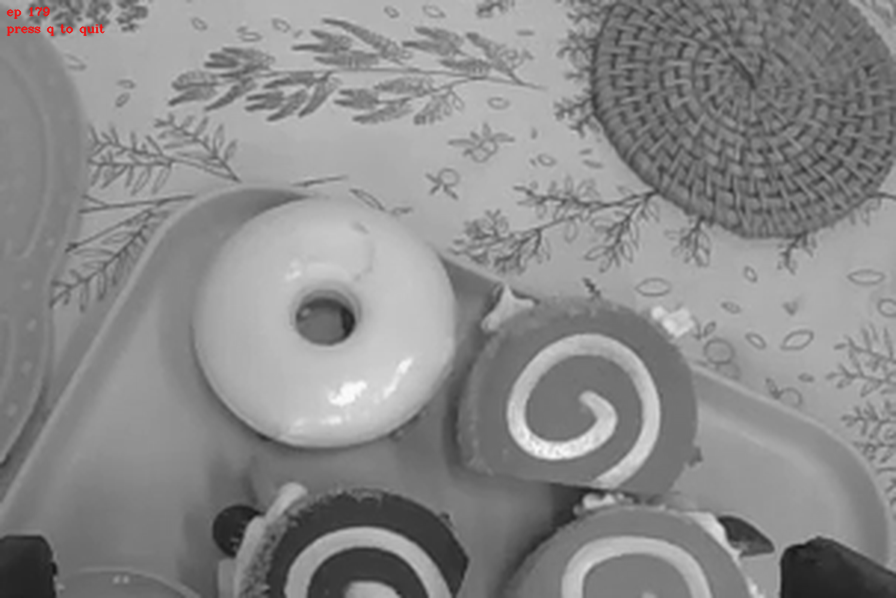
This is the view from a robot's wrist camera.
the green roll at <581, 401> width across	0.057m.
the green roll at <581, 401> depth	0.321m.
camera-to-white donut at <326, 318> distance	0.356m.
